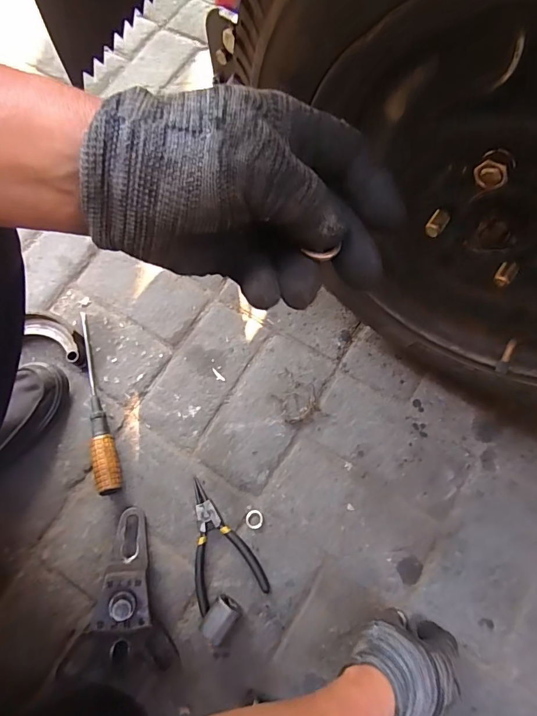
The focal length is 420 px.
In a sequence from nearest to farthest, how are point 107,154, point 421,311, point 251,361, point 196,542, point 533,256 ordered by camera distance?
point 107,154 < point 533,256 < point 421,311 < point 196,542 < point 251,361

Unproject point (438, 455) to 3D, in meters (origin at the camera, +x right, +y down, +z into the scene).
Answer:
(0.207, 0.119, 0.507)

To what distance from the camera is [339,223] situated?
0.189 m

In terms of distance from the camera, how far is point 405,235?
0.372m

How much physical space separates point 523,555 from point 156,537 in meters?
0.424

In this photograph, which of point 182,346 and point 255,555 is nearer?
point 255,555

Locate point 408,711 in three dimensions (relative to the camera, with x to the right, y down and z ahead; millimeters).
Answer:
(114, 288, 339)

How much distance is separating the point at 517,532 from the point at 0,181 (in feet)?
1.875

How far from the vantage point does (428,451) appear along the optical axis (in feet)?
1.667

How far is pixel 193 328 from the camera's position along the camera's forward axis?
0.581 metres

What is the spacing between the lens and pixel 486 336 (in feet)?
1.362

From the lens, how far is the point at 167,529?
0.493 meters

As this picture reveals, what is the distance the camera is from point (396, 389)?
0.538 m

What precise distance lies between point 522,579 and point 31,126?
1.925 ft

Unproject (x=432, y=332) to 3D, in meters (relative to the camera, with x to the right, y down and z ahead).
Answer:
(0.177, -0.028, 0.448)

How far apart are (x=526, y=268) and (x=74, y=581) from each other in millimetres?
568

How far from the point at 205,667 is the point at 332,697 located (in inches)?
7.53

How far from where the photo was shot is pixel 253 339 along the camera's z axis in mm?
571

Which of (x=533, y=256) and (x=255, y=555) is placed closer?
(x=533, y=256)

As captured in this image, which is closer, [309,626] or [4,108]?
[4,108]

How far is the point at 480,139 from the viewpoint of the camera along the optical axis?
0.271m

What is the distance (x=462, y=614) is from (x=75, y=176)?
1.748 feet

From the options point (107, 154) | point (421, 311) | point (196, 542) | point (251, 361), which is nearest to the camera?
point (107, 154)
